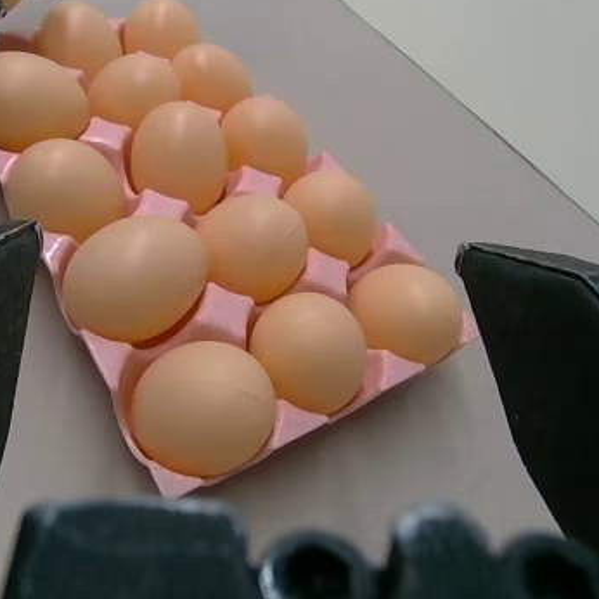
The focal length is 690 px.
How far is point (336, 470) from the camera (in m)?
0.229
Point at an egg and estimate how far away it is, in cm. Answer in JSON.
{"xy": [205, 400], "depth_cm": 19.4}
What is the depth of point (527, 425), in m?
0.085
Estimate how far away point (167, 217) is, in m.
0.232
